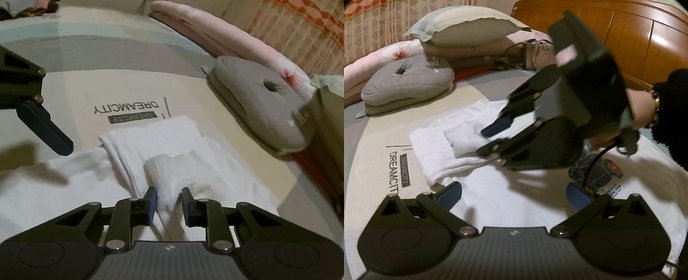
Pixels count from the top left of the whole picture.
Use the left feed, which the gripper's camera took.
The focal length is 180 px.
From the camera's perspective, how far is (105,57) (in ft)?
1.109

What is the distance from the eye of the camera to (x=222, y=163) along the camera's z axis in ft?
0.796

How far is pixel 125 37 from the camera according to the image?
1.590 ft

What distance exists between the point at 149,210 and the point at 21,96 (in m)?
0.111

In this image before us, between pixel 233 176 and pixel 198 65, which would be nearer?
pixel 233 176

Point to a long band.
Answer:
(151, 138)

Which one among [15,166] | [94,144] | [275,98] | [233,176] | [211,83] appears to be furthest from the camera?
[211,83]

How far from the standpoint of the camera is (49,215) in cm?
11.2

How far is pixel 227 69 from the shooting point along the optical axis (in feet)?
1.297

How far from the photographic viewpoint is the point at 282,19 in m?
1.559

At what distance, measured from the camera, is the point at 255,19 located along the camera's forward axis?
6.061ft

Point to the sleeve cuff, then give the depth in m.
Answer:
[162,175], 0.158 m

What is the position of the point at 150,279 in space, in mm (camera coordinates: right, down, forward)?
(-5, 37, 38)

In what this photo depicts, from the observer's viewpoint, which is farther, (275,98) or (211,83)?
(211,83)

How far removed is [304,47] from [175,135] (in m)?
2.255

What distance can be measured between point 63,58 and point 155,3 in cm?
104.8

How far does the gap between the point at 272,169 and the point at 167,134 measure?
0.215m

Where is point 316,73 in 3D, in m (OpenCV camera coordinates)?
(1.627, -0.774, 1.460)

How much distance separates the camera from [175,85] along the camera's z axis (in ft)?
1.186
